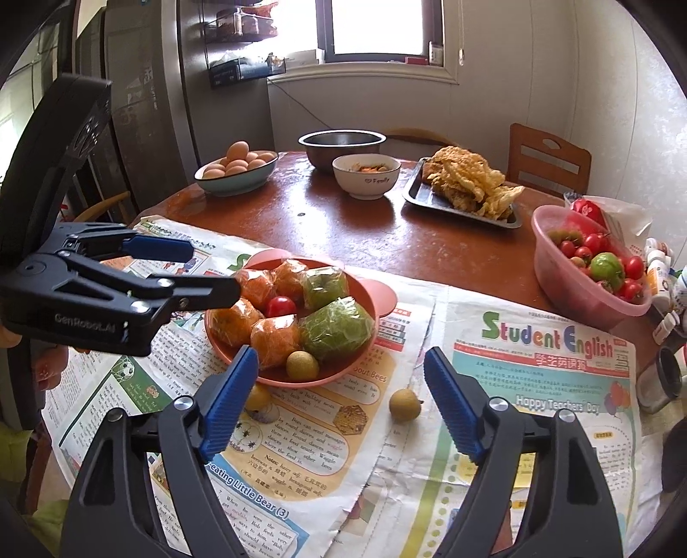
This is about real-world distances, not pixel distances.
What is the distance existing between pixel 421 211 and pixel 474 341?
249mm

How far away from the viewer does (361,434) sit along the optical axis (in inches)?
6.45

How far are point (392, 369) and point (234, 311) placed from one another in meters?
0.134

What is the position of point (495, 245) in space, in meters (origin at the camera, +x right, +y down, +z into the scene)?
(0.220, -0.054, 0.327)

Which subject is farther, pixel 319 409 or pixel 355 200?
pixel 355 200

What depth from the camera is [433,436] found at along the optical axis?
0.158m

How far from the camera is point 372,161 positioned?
1.487ft

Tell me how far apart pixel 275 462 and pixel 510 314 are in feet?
0.804

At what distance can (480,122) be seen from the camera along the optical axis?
910 mm

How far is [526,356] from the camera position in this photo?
0.193m

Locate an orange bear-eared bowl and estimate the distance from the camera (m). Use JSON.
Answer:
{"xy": [378, 300], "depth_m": 0.224}

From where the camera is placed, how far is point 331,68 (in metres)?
0.918

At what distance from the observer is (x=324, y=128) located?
1131 millimetres

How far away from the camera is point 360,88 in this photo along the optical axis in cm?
96.3

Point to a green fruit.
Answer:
(607,271)

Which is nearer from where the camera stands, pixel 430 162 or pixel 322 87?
pixel 430 162

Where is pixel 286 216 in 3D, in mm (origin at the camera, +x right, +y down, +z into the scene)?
(-83, -103, 393)

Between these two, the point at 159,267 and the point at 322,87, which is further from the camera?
the point at 322,87

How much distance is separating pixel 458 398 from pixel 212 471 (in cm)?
17.4

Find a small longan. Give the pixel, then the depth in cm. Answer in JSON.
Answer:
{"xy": [302, 365], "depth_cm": 17.4}
